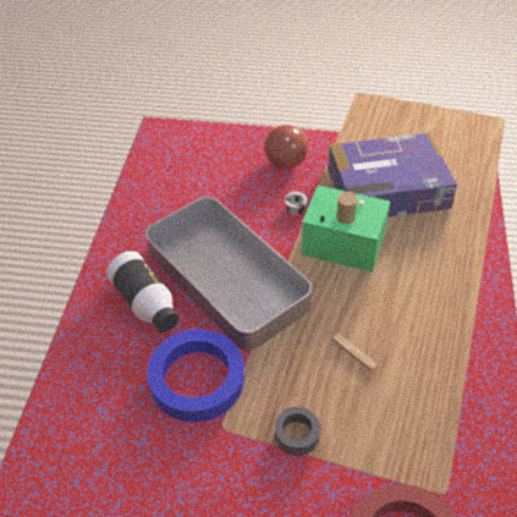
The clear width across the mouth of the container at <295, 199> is 1 in.
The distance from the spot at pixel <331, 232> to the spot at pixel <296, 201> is 5 in.
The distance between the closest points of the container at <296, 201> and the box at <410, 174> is 2 in.
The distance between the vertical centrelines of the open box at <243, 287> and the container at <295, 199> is 6 in.
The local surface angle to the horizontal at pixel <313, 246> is 90 deg.
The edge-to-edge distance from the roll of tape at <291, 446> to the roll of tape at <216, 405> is 2 in.
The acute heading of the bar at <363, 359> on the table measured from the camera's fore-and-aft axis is 43 deg.
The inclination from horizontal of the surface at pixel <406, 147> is 0 deg.
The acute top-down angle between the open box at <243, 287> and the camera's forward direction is 38 deg.
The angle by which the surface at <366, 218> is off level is 0 deg.
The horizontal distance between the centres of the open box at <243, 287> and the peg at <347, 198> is 6 in.
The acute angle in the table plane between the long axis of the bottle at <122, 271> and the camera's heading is 34 deg.
